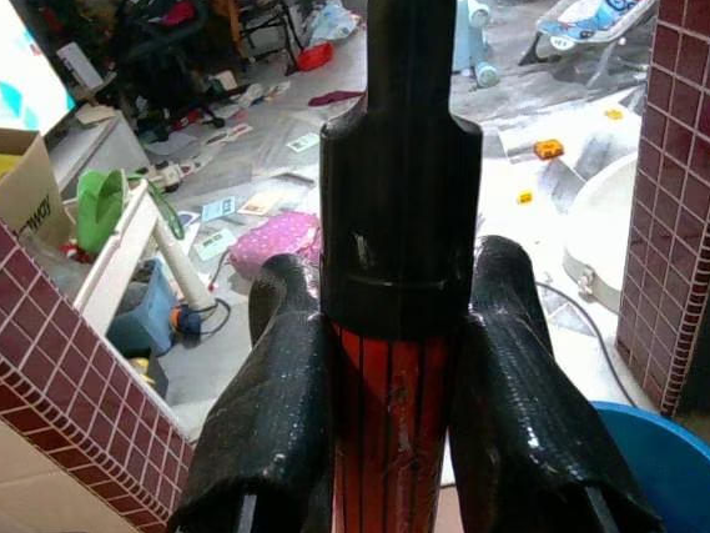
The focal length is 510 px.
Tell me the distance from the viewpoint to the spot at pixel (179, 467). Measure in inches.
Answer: 36.5 in
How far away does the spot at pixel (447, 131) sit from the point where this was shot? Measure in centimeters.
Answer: 6.3 cm
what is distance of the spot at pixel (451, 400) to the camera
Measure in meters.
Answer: 0.081 m
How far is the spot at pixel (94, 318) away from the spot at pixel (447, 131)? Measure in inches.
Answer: 37.5 in
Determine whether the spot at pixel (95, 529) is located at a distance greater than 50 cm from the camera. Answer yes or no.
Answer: yes
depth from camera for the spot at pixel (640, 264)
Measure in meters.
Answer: 0.780 m
